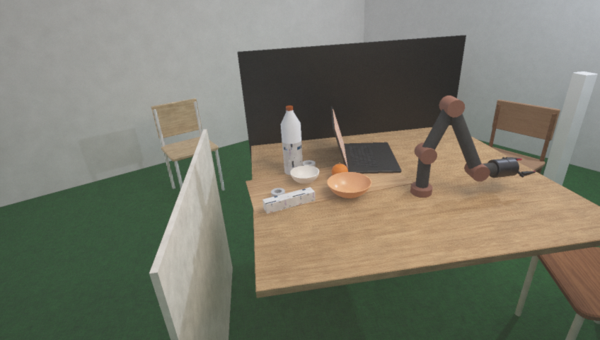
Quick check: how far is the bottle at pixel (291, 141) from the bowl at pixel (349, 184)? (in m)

0.32

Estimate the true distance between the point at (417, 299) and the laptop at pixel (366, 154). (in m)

0.95

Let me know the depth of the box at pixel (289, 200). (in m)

1.27

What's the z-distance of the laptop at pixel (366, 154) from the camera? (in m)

1.68

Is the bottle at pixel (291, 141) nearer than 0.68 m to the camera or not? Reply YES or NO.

NO

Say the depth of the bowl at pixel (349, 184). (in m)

1.41

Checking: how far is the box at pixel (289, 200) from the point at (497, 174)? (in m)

0.79

